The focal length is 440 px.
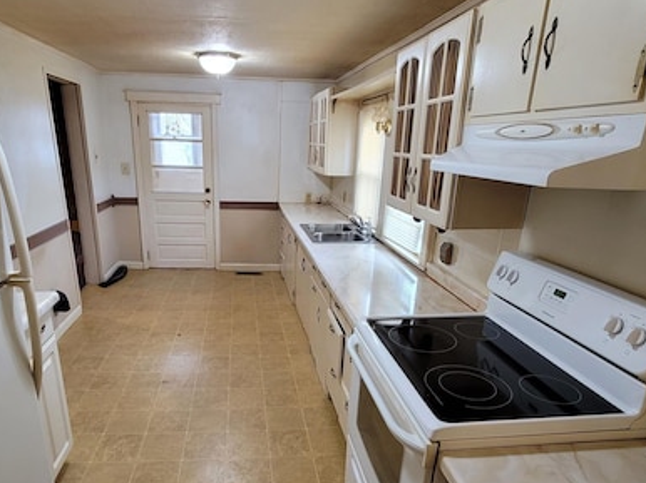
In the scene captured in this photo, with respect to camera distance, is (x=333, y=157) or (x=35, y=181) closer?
(x=35, y=181)

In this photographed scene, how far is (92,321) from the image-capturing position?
149 inches

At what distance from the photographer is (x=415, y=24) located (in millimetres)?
2813

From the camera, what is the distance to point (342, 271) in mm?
2761

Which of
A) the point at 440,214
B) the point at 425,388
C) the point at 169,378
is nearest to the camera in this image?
the point at 425,388

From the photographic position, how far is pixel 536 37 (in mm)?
1378

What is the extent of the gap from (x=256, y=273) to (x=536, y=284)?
14.0ft

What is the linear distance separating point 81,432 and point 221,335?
150cm

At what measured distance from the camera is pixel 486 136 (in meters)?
1.55

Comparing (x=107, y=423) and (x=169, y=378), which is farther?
(x=169, y=378)

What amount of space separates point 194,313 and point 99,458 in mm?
2081

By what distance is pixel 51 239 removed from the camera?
3468 mm

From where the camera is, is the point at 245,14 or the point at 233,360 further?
the point at 233,360

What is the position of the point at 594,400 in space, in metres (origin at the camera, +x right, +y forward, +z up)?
(0.76, 1.27, -0.46)

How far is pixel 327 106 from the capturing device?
434 cm

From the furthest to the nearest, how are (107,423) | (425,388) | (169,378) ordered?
(169,378), (107,423), (425,388)

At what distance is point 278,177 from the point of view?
18.2 feet

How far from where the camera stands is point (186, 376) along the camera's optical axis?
293 cm

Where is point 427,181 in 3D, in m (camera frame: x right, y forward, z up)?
(0.44, 2.01, 0.24)

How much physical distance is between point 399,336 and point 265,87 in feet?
14.2

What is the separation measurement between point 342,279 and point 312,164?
280 centimetres

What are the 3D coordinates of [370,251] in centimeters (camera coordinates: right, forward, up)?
(33, 330, -10)

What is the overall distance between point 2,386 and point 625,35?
1.73 meters
